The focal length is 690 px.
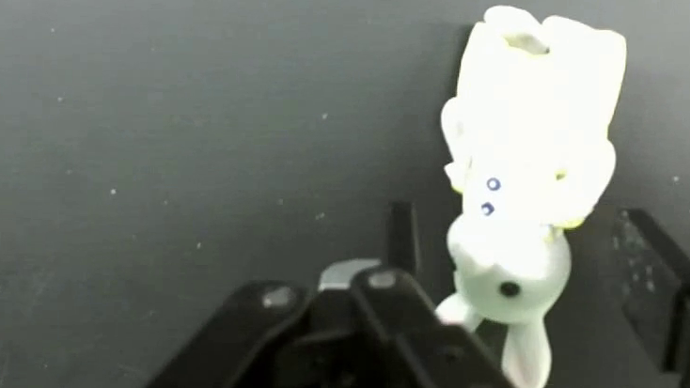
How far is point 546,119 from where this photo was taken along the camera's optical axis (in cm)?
16.4

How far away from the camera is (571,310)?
0.21 meters

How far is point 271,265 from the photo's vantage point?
0.21 meters

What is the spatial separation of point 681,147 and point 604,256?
3.8 cm

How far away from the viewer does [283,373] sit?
114mm

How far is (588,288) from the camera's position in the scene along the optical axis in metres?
0.20

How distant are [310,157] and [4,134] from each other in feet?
0.30

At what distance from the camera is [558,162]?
164 mm

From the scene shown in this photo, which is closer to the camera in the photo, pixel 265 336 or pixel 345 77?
pixel 265 336

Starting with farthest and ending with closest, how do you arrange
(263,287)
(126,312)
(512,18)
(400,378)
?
(126,312), (512,18), (263,287), (400,378)

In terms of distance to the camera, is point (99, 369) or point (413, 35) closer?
point (413, 35)

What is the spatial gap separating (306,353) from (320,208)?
0.09 m

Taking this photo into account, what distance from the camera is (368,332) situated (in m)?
0.11

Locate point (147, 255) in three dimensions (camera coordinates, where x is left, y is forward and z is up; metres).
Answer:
(0.060, 0.215, -0.018)

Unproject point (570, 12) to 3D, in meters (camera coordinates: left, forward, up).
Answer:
(-0.062, 0.184, 0.050)

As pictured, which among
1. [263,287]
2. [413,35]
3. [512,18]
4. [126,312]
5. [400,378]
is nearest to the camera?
[400,378]

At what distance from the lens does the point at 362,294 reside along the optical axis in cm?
12.2

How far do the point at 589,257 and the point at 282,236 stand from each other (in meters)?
0.09

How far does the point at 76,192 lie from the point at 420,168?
4.04 inches

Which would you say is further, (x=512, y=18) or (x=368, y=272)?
(x=512, y=18)

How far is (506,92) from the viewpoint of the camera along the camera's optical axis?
169mm

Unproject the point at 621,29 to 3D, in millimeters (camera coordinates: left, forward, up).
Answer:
(-76, 184, 45)

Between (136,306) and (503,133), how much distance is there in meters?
0.12
